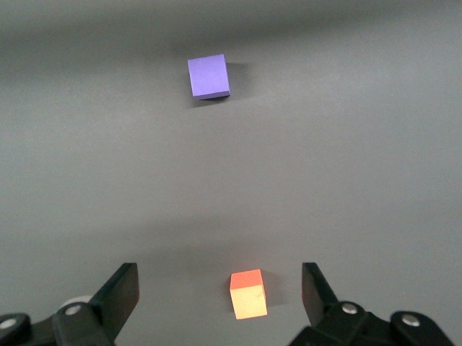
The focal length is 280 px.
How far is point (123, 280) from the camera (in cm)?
13.6
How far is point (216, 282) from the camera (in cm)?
58.1
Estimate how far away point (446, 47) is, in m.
0.49
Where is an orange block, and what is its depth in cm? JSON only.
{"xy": [246, 287], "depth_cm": 51.6}
